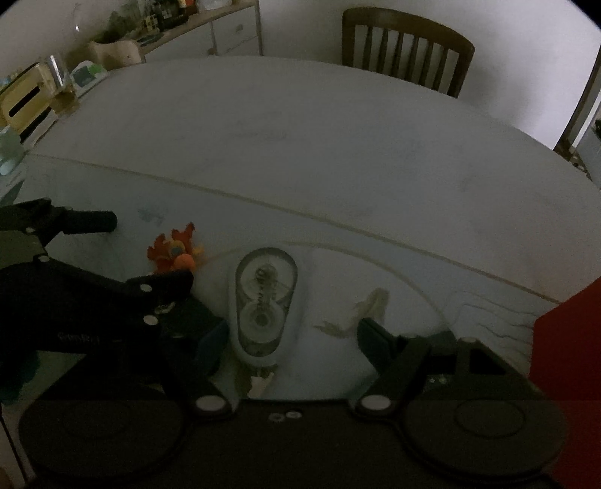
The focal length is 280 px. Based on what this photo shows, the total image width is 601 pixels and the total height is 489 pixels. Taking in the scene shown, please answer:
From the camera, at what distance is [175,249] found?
183 mm

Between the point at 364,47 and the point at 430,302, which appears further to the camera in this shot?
the point at 364,47

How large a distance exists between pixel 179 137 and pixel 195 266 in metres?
0.176

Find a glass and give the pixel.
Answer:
(56,85)

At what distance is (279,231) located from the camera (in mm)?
208

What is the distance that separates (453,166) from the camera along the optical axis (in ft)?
0.801

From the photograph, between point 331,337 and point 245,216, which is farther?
point 245,216

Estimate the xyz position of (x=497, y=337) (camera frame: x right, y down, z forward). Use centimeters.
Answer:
(14.9, 5.8, 15.9)

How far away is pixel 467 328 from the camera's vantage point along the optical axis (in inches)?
6.48

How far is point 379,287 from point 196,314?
0.123 m

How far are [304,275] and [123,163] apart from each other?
0.246 m

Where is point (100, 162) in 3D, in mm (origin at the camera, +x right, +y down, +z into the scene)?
(-239, -117, 270)

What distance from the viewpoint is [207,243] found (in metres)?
0.204

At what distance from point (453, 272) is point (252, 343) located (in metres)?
0.151

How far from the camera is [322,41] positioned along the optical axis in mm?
824

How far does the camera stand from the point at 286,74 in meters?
0.344

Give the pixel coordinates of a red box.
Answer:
[567, 350]

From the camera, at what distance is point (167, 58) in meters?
0.530

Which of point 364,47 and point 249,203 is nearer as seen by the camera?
point 249,203

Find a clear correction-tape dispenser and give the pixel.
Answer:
(265,305)
